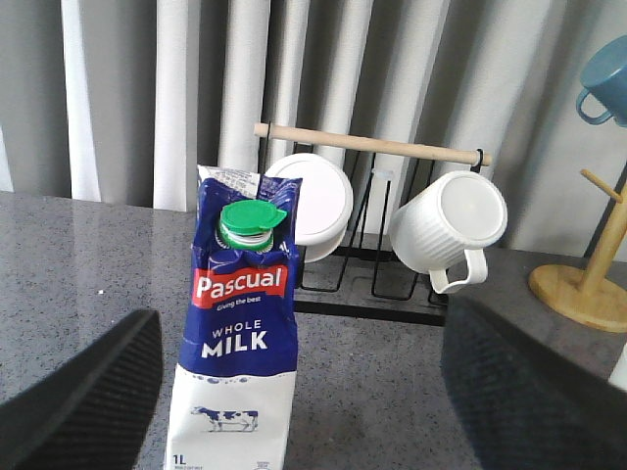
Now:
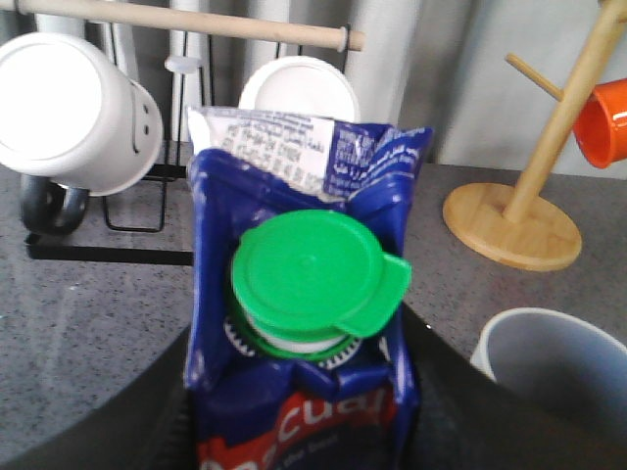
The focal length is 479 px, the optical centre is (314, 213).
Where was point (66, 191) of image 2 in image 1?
hidden
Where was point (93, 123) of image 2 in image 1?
[339, 212]
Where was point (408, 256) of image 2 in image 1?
[515, 317]
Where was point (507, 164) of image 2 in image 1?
[568, 251]
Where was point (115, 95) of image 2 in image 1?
[349, 194]
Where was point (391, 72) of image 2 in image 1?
hidden
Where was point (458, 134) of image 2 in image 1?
[527, 226]
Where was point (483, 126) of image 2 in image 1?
[547, 221]
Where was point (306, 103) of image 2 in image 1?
[471, 201]
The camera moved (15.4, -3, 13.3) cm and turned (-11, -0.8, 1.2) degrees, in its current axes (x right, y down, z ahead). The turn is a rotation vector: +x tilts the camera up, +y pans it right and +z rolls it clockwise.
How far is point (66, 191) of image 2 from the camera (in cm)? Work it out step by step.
In image 1: hidden, so can't triangulate
Estimated depth ≈ 32.6 cm
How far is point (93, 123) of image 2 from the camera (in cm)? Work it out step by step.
In image 1: (339, 212)
Lens distortion: small
Corrected for the turn = (339, 212) rotated by (11, 0.8, -1.2) degrees = (345, 118)
Shift in x = 345 - 93 = 252 px
Pixels from centre = 345 - 314 = 31 px
Depth = (focal length × move right - pixels from centre × move ahead) / shift = (479 × 15.4 - 31 × 13.3) / 252 = (7376.6 - 412.3) / 252 = 6964.3 / 252 = 27.6 cm
